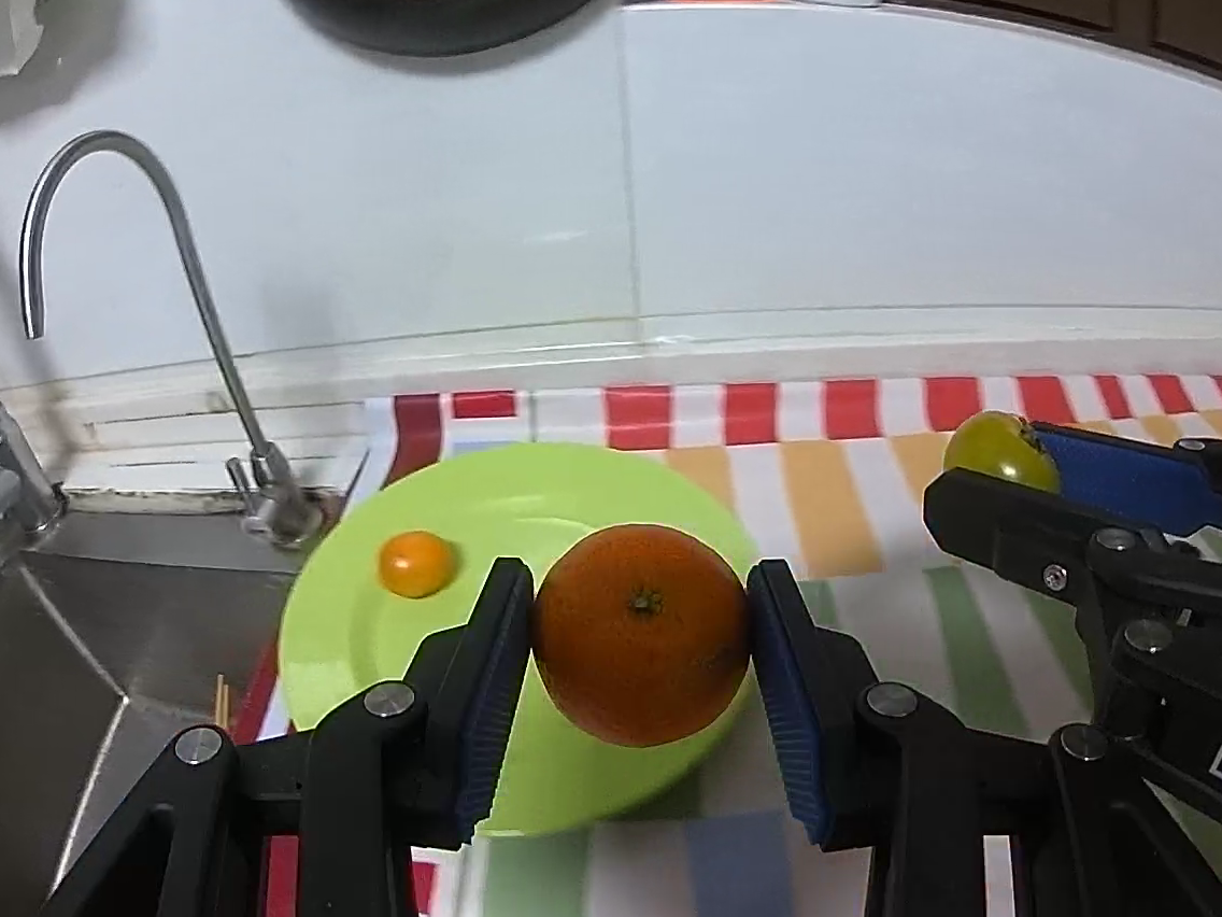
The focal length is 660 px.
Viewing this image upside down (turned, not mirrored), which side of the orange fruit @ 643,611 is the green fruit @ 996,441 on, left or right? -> left
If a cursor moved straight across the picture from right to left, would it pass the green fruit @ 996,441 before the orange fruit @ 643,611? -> yes
